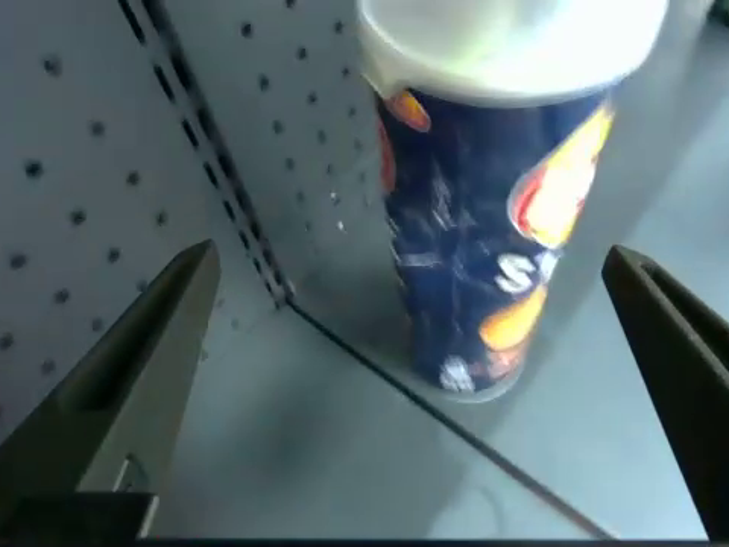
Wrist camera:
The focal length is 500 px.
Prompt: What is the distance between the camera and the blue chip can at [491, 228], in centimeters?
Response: 14.8 centimeters

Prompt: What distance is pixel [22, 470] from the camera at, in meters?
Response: 0.067 meters

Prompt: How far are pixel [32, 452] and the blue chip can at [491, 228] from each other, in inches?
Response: 4.7 inches

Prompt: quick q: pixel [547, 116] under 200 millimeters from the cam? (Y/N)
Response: Y

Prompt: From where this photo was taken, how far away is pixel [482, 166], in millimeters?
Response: 127 millimeters

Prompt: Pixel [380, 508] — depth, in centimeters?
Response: 25.3 centimeters

